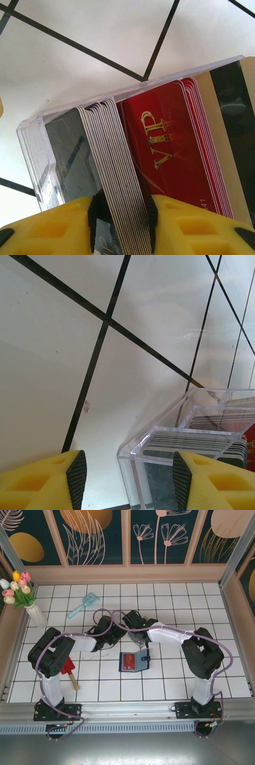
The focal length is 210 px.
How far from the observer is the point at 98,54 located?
146mm

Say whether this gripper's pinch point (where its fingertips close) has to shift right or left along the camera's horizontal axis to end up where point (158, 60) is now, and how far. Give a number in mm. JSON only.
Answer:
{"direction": "right", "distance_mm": 26}

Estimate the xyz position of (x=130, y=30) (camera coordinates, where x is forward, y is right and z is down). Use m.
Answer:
(0.154, 0.002, -0.071)

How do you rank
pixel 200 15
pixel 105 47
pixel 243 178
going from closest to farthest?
pixel 243 178, pixel 105 47, pixel 200 15

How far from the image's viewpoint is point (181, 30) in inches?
6.55

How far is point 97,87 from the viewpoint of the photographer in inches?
5.70

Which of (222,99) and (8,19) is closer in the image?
(222,99)

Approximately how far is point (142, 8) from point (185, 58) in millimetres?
50

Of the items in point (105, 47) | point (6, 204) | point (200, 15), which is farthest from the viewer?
point (200, 15)

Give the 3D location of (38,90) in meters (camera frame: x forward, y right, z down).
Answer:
(0.133, -0.058, -0.024)

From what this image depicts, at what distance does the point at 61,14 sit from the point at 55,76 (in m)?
0.043

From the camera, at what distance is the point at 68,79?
0.139 meters

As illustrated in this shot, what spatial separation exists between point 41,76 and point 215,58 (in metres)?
0.136

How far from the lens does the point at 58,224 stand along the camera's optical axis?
0.069 metres

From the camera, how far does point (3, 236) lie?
0.058 meters

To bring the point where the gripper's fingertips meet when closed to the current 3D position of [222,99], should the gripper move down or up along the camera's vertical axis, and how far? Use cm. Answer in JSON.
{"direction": "up", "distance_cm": 4.9}

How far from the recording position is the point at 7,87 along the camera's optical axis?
0.128 meters

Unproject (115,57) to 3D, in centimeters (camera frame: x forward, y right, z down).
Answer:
(14.9, -0.9, -5.0)

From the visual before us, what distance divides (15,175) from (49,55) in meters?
0.081

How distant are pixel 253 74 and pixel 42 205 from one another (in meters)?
0.137

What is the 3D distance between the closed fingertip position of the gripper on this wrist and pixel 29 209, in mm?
71

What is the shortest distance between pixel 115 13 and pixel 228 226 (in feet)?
0.482

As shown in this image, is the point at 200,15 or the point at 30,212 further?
the point at 200,15

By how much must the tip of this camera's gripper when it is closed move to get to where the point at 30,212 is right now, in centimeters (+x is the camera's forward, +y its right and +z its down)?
(3.5, -5.9, 1.8)

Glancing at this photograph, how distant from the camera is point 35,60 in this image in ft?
0.438

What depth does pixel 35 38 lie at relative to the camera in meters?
0.134

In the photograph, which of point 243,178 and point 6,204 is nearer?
point 243,178
